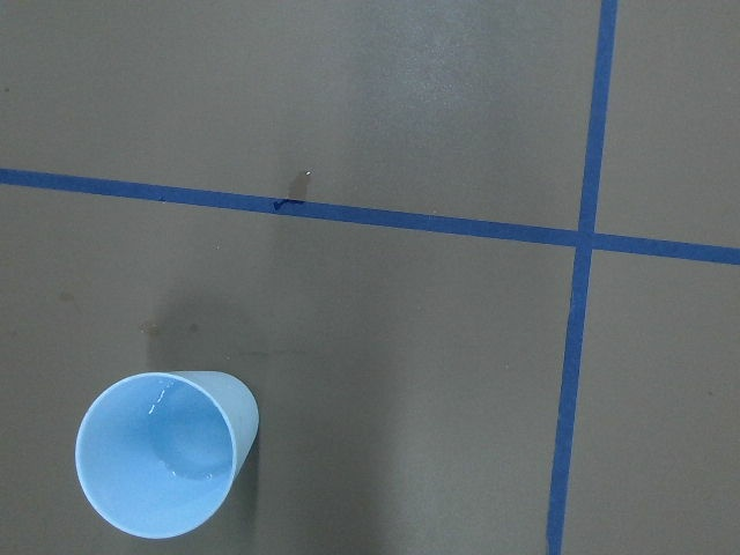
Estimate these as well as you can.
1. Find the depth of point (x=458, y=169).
about 0.332 m
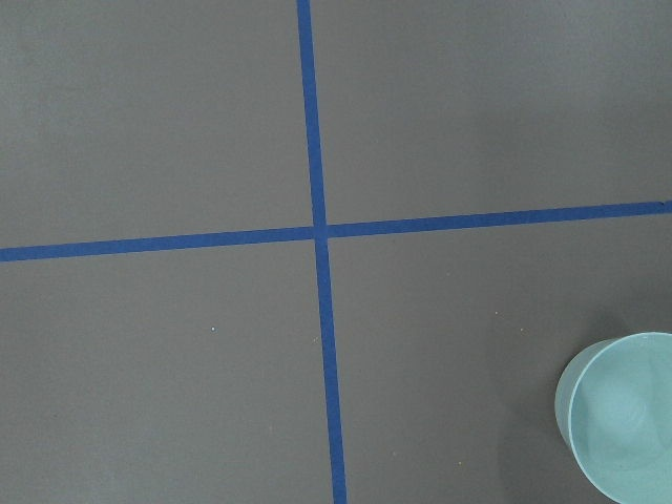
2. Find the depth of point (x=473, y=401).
about 0.377 m
